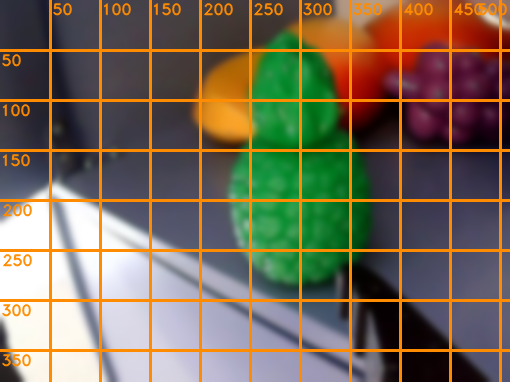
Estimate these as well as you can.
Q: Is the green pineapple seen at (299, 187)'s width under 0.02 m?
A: nope
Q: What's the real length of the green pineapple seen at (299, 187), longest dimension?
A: 0.067 m
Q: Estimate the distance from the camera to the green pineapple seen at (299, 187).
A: 0.152 m
